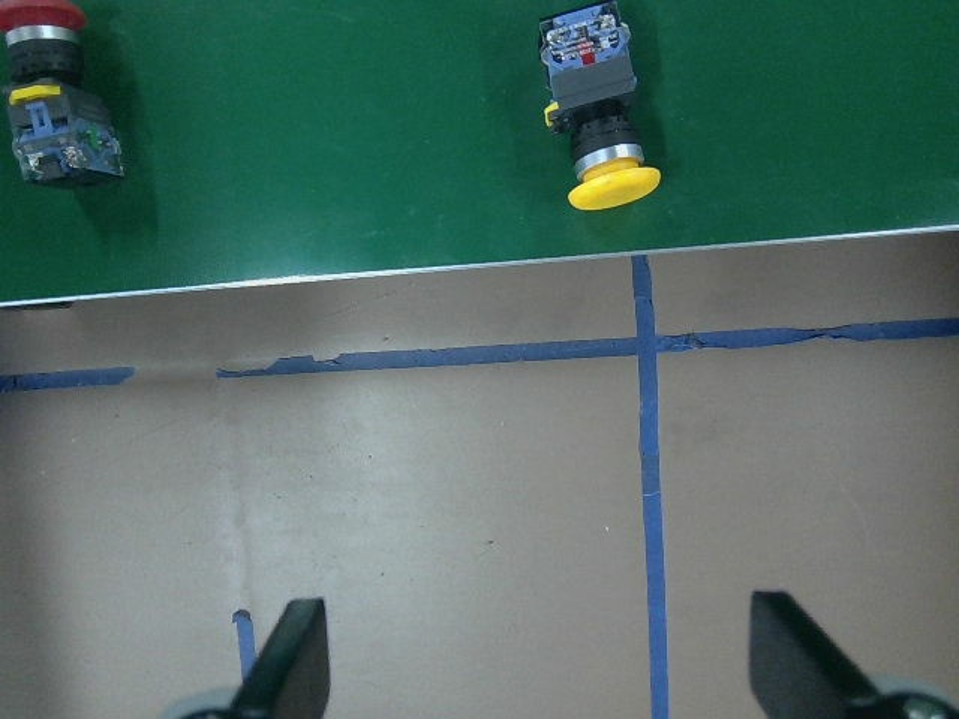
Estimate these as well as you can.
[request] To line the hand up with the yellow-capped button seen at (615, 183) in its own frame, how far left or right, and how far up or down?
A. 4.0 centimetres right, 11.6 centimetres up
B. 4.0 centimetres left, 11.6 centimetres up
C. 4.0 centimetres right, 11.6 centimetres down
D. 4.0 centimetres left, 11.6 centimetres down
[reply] A
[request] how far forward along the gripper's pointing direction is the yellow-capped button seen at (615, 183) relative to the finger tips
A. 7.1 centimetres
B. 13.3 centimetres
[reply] B
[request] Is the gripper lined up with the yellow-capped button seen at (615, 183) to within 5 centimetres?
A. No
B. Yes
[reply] A
